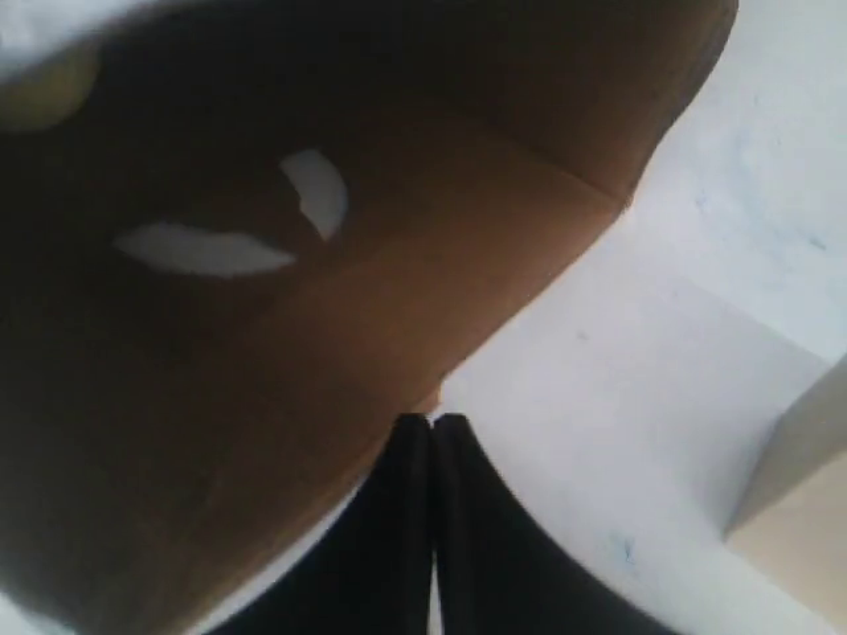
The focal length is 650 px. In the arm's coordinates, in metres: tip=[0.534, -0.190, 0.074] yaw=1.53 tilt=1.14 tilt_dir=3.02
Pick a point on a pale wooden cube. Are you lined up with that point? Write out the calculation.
Pale wooden cube: pixel (801, 523)
Going straight down, the gripper lands at: (393, 562)
Error right in the image: about 0.090 m
Error up in the image: about 0.006 m
Image right, in the arm's axes = (cos(yaw), sin(yaw)) = (cos(1.53), sin(1.53)) = (0.041, 0.999)
Image up, in the arm's axes = (-sin(yaw), cos(yaw)) = (-0.999, 0.041)
Move = error right * image right + error up * image up = 0.090 * (0.041, 0.999) + 0.006 * (-0.999, 0.041) = (-0.002, 0.090) m
Target = tip + move = (0.534, -0.190) + (-0.002, 0.090) = (0.532, -0.100) m
Length of the move = sqrt((-0.002)^2 + 0.090^2) = 0.090 m
Lined up (within 0.02 m)? 0.090 >= 0.02, so no
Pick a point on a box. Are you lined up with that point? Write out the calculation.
Box: pixel (332, 357)
Going straight down, the gripper lands at: (393, 562)
Error right in the image: about -0.019 m
Error up in the image: about 0.055 m
Image right, in the arm's axes = (cos(yaw), sin(yaw)) = (cos(1.53), sin(1.53)) = (0.041, 0.999)
Image up, in the arm's axes = (-sin(yaw), cos(yaw)) = (-0.999, 0.041)
Move = error right * image right + error up * image up = -0.019 * (0.041, 0.999) + 0.055 * (-0.999, 0.041) = (-0.056, -0.017) m
Target = tip + move = (0.534, -0.190) + (-0.056, -0.017) = (0.478, -0.207) m
Length of the move = sqrt((-0.056)^2 + (-0.017)^2) = 0.059 m
Lined up (within 0.02 m)? 0.059 >= 0.02, so no
